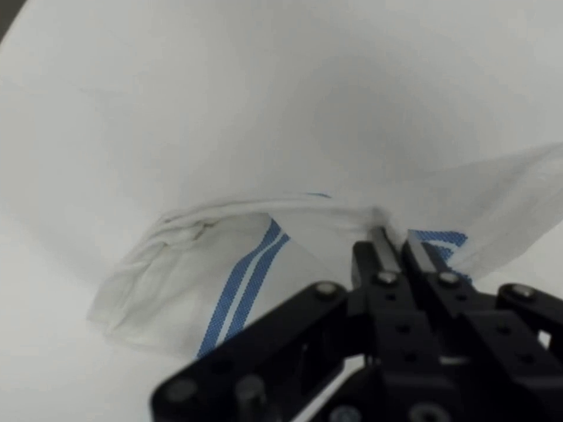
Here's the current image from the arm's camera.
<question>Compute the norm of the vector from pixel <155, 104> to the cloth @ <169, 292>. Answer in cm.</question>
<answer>Close to 13cm.</answer>
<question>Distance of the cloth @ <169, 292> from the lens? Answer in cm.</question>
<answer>Estimated at 32cm.</answer>
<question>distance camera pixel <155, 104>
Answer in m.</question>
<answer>Close to 0.29m.</answer>
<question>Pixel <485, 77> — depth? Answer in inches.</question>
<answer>Approximately 12in.</answer>
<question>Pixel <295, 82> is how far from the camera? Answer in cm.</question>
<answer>Maybe 29cm.</answer>
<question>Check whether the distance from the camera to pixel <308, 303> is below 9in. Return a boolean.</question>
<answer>True</answer>
